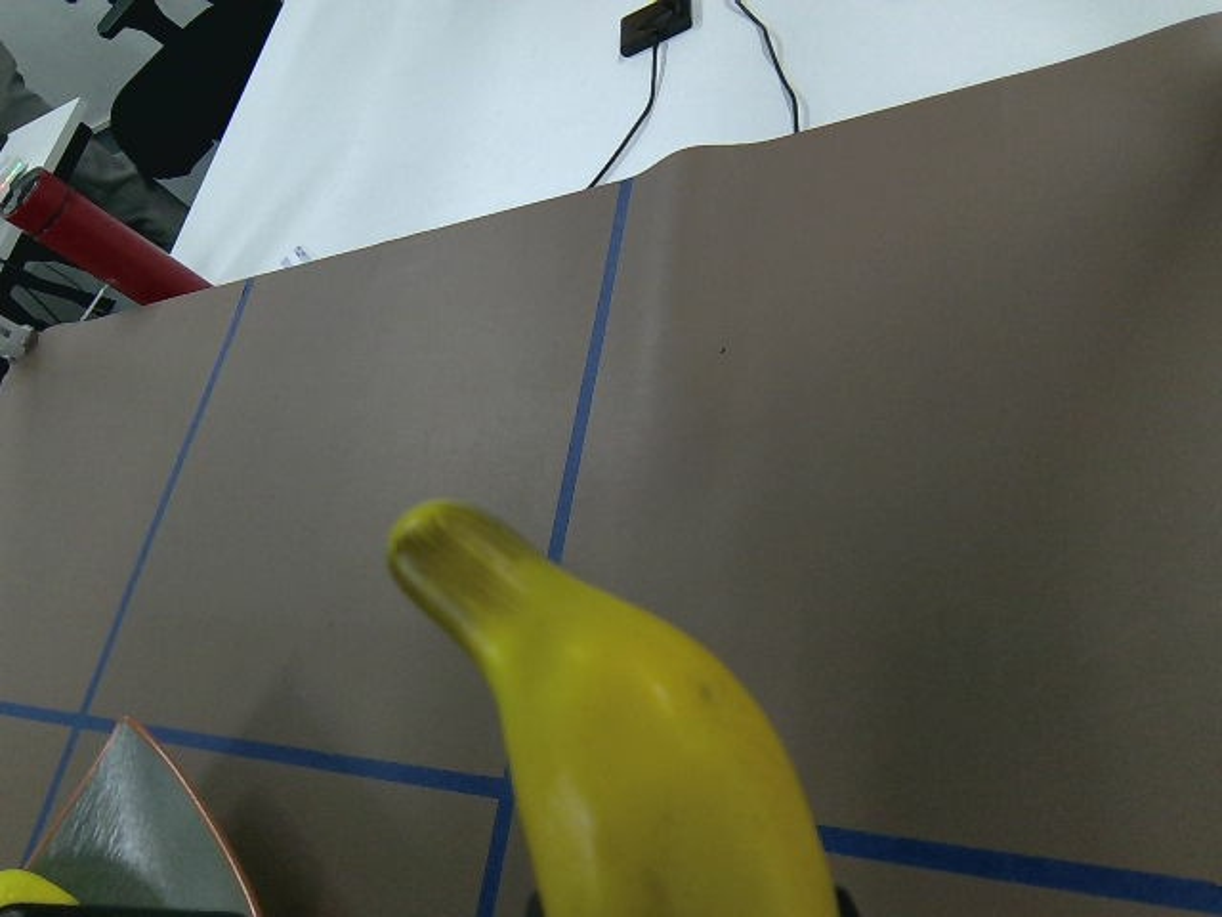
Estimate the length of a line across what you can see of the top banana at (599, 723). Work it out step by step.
True size ≈ 3.3 cm
Edge pixels: (511, 763), (725, 667)
Apparent size = √((725 - 511)² + (763 - 667)²) = 235 px
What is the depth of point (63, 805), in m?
0.625
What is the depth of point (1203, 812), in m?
0.308
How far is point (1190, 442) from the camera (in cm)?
36.0
